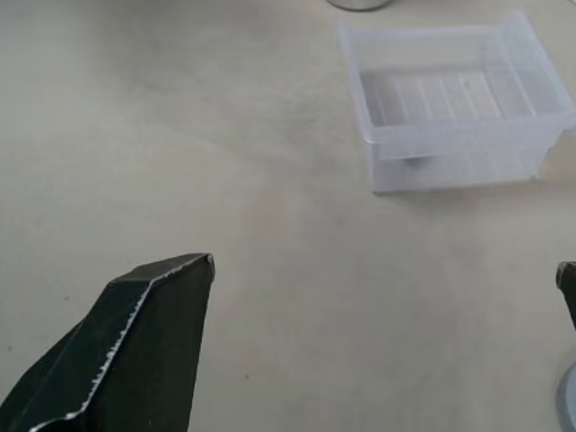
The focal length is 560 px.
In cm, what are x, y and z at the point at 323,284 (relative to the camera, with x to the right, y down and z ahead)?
(1.7, 3.2, 25.9)

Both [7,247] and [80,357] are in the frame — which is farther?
[7,247]

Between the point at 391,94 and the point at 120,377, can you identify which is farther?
the point at 391,94

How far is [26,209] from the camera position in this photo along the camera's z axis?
294mm

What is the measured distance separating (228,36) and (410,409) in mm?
263

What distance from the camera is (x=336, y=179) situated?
298 millimetres

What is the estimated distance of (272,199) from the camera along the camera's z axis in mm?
292

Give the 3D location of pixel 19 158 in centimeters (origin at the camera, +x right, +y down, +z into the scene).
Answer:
(-14.3, -3.1, 31.6)

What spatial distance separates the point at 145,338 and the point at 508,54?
335mm

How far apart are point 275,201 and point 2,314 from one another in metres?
0.133

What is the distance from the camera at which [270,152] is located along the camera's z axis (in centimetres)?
31.1

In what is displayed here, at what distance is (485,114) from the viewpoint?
314mm

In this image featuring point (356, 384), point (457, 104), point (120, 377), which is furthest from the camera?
point (457, 104)

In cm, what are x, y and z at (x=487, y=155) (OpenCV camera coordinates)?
(10.5, -3.2, 28.9)

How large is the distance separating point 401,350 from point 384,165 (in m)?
0.103

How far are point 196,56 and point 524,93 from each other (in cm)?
20.3

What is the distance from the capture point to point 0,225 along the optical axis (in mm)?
286

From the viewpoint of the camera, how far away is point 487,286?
252 millimetres

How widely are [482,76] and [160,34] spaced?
0.683 feet

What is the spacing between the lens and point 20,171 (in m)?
0.310

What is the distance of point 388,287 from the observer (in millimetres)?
256

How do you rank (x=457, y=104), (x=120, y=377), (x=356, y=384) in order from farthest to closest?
(x=457, y=104)
(x=356, y=384)
(x=120, y=377)

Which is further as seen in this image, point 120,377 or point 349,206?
point 349,206
